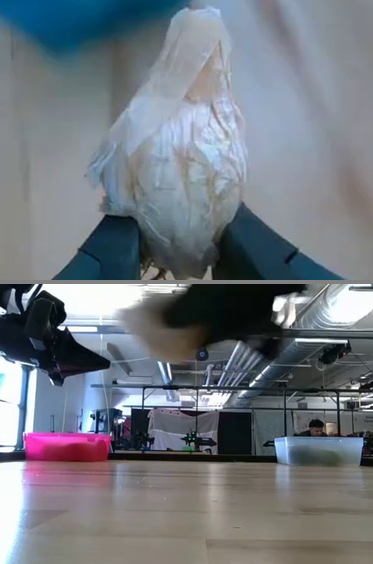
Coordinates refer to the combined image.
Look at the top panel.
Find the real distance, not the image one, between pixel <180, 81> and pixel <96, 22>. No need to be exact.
About 19 cm
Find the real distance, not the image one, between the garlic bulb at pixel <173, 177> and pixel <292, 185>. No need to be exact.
About 13 cm
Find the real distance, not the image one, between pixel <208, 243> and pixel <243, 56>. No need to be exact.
About 17 cm
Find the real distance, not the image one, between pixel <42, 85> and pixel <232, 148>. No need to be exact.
About 20 cm
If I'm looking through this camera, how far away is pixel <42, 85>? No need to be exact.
About 27 cm
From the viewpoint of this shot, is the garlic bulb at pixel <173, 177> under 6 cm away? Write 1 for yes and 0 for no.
0
